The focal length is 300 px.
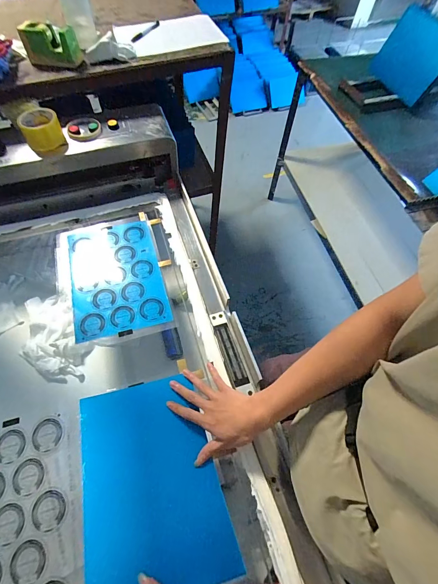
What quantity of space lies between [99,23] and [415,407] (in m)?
1.173

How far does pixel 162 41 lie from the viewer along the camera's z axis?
2.828 feet

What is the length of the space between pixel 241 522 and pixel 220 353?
334 mm

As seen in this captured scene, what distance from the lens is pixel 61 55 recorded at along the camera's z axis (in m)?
0.676

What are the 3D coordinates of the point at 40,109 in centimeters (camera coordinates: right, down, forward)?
(-43.5, -44.3, 68.5)

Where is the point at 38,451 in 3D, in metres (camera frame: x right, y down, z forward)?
(-0.317, 0.278, 0.510)

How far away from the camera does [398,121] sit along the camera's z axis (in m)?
1.232

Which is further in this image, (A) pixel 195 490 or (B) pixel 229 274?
(B) pixel 229 274

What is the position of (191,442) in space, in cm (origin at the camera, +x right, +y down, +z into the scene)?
(-5.1, 26.5, 53.7)

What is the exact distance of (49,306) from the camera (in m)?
0.796

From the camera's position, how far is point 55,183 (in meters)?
0.770

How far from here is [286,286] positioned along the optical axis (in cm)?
174.2

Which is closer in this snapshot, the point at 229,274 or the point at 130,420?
the point at 130,420

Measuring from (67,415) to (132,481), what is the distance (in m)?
0.304

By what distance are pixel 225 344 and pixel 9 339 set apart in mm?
600

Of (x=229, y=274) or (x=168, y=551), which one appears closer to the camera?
(x=168, y=551)

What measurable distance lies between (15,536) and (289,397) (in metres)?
0.476

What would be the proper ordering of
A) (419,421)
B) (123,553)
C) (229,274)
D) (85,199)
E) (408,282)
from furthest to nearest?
(229,274) > (85,199) > (123,553) > (408,282) > (419,421)

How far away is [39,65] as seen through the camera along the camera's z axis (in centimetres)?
69.9

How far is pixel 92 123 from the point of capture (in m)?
0.735

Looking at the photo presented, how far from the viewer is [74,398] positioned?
2.384 ft

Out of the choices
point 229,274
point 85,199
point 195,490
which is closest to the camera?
point 195,490

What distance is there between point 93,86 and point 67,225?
355 mm
